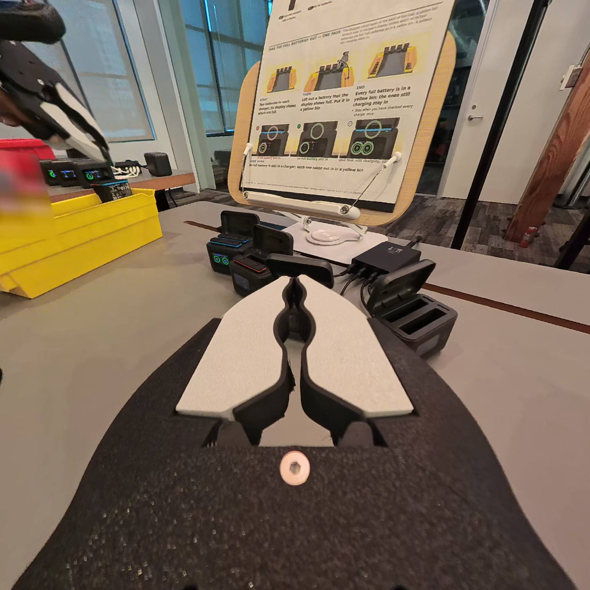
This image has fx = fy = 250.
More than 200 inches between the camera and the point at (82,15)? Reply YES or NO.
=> NO
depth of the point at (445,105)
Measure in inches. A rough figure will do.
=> 117
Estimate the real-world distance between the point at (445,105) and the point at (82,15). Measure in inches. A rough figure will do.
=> 170
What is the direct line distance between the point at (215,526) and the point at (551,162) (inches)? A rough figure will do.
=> 107
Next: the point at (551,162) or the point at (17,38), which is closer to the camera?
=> point at (17,38)
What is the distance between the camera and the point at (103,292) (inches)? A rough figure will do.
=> 15
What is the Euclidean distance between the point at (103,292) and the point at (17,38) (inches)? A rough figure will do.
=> 12
